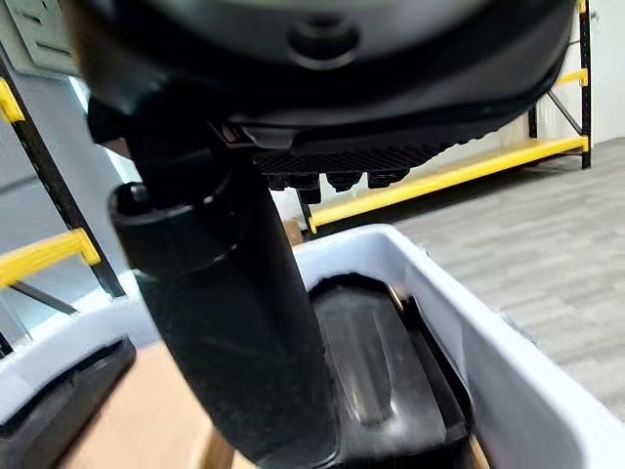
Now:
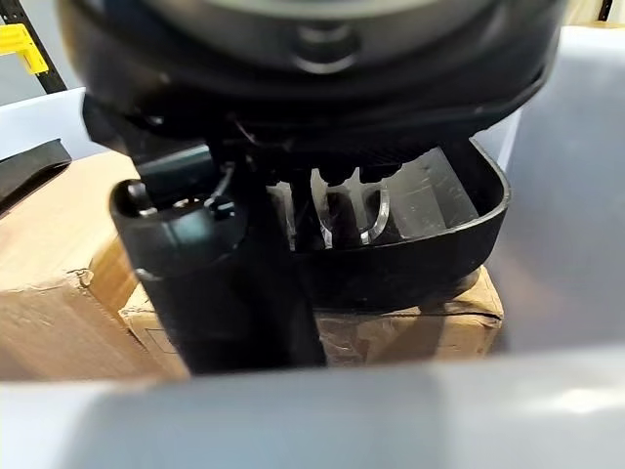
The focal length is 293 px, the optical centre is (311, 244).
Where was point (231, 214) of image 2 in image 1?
on the gripper
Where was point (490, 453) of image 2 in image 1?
out of view
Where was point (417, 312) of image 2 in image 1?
out of view
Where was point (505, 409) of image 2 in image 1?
out of view
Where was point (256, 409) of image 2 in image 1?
out of view
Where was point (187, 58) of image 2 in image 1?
on the gripper
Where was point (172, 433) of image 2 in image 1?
out of view
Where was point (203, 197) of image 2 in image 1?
on the gripper
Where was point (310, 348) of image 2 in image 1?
on the gripper
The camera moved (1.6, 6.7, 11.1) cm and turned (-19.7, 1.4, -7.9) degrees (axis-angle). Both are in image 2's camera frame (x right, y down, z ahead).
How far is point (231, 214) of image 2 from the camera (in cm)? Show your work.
Same point in image 1: it moves with the camera, so can't triangulate
Depth ≈ 6.0 cm
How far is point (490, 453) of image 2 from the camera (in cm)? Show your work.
Same point in image 1: out of view, so can't triangulate
Depth ≈ 5.2 cm
